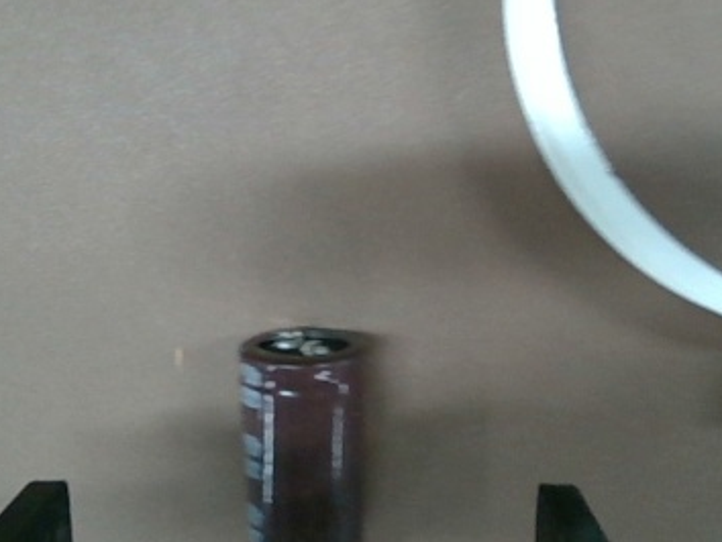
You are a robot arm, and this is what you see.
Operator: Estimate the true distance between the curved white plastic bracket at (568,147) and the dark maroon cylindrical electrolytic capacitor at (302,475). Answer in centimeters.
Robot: 9.3 cm or so.
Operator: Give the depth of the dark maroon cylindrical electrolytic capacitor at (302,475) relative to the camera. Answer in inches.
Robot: Its depth is about 7.1 in.
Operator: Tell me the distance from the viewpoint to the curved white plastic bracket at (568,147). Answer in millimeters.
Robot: The camera is 165 mm from the curved white plastic bracket at (568,147).
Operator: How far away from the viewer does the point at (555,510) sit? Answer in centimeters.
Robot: Looks like 14.1 cm.
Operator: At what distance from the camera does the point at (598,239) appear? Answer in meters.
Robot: Roughly 0.191 m.
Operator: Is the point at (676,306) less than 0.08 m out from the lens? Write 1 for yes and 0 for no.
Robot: 0
